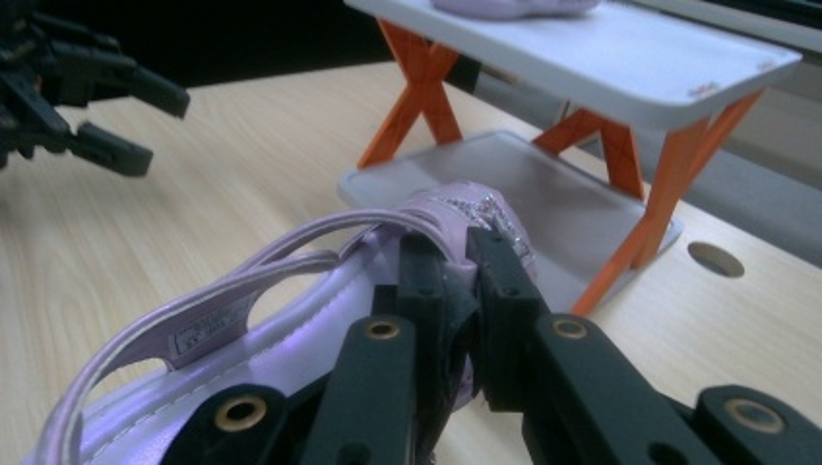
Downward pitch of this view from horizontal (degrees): 39
